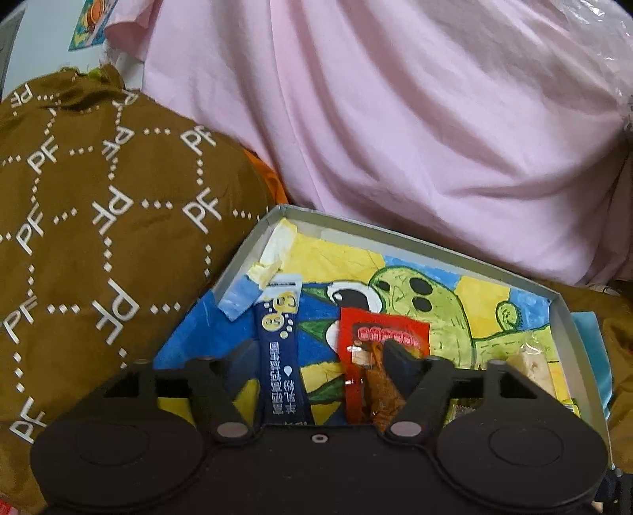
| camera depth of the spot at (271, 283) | 0.245m. |
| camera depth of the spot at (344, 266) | 0.283m. |
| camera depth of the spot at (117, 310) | 0.145m. |
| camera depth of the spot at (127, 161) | 0.175m. |
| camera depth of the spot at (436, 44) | 0.263m. |
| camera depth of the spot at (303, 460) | 0.051m. |
